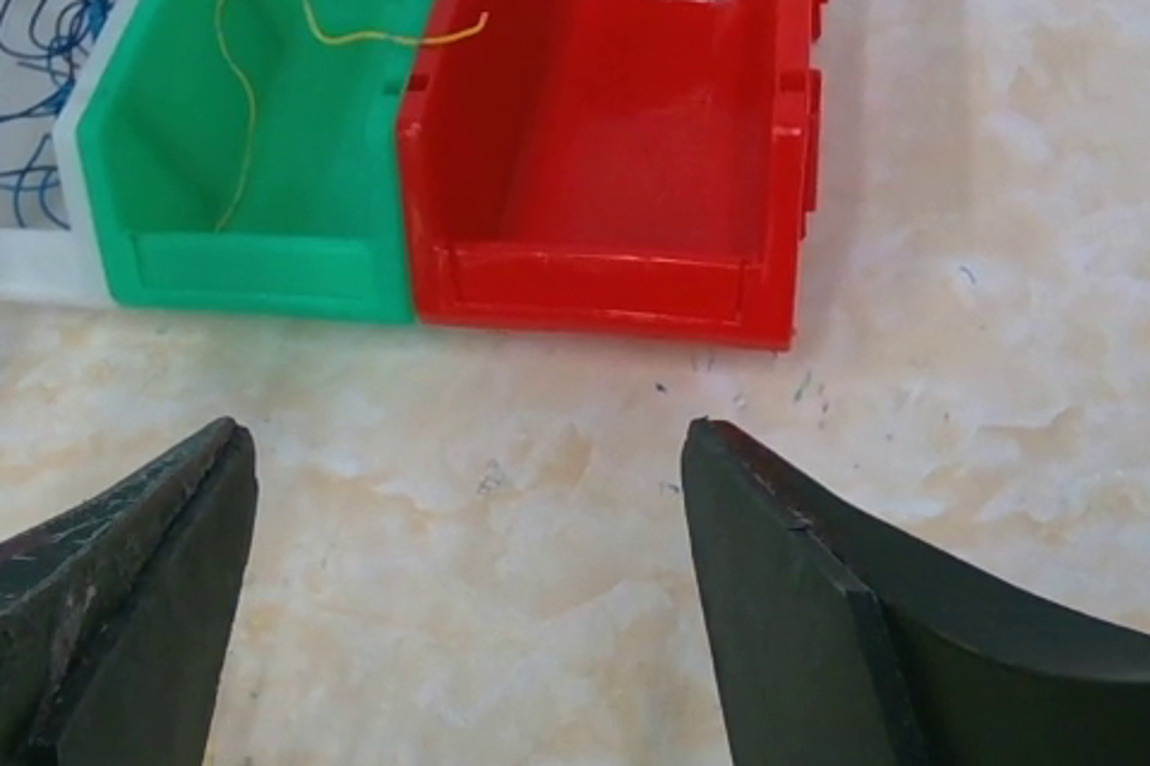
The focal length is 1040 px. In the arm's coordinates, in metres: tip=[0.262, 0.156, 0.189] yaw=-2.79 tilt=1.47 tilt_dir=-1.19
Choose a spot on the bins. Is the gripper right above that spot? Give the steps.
Bins: pixel (486, 282)
Spot straight below the gripper: (657, 709)
Gap right in the image ≈ -0.038 m
Gap up in the image ≈ 0.121 m
Image right, in the arm's axes = (cos(yaw), sin(yaw)) = (cos(-2.79), sin(-2.79)) = (-0.939, -0.344)
Image up, in the arm's axes = (-sin(yaw), cos(yaw)) = (0.344, -0.939)
Move = gap right * image right + gap up * image up = -0.038 * (-0.939, -0.344) + 0.121 * (0.344, -0.939) = (0.077, -0.101) m
Target = tip + move = (0.262, 0.156) + (0.077, -0.101) = (0.339, 0.055) m
Distance to move = sqrt(0.077^2 + (-0.101)^2) = 0.127 m
Lined up (within 0.02 m)? 0.127 >= 0.02, so no
